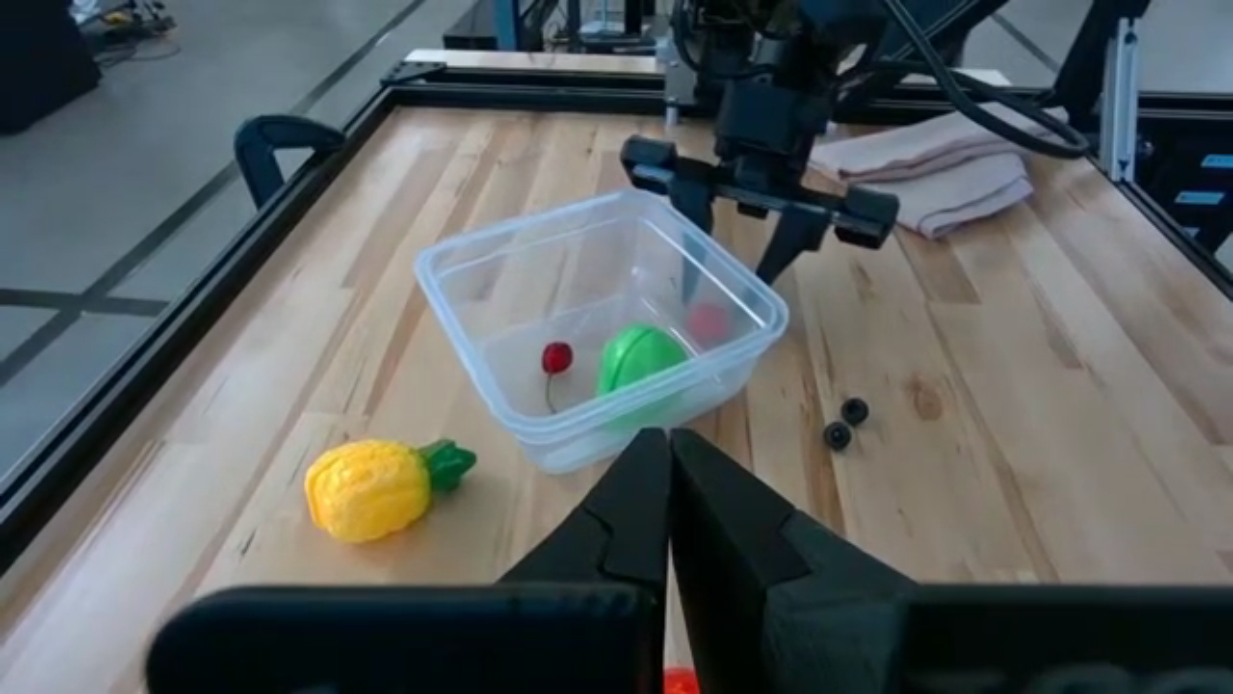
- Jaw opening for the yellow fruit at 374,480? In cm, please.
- 4.3cm
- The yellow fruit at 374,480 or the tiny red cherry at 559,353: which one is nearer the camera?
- The yellow fruit
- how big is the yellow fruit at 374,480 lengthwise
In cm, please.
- 6.5cm
